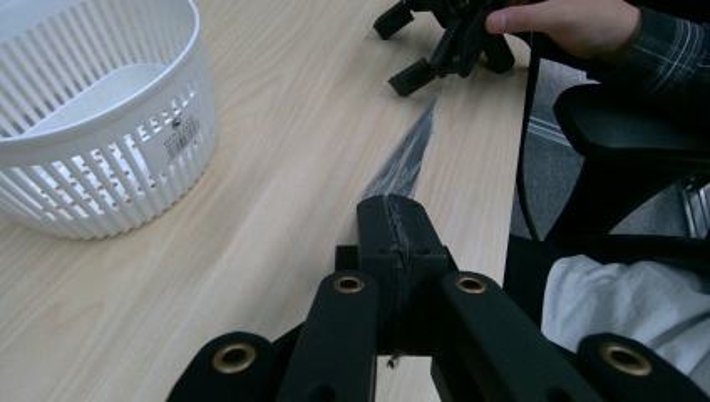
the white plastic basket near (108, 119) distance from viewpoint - 17.1 cm
